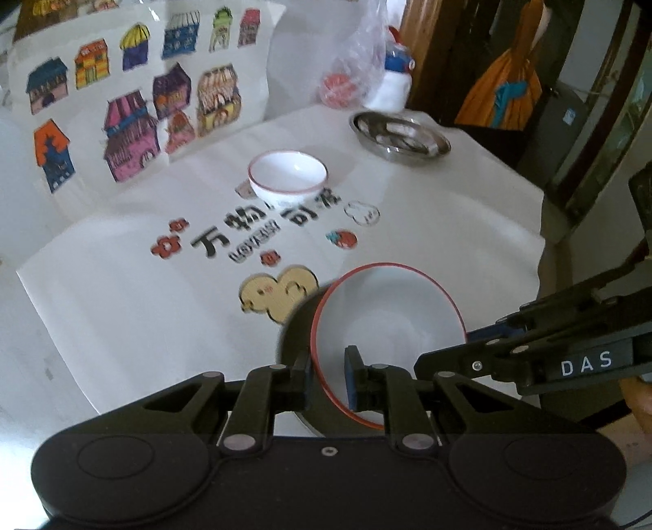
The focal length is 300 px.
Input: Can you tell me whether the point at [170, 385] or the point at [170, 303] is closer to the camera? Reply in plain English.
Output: The point at [170, 385] is closer to the camera.
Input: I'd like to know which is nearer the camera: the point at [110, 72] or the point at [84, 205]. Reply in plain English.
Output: The point at [110, 72], by the look of it.
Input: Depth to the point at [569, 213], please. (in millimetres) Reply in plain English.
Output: I'd estimate 1873 mm.
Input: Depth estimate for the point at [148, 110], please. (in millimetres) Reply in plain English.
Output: The depth is 273 mm.
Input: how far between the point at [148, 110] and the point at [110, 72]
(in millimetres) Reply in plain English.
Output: I get 77 mm.
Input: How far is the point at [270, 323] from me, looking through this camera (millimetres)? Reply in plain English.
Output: About 244 mm from the camera.
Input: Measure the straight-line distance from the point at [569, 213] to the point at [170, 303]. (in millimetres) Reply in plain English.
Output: It's about 2732 mm.
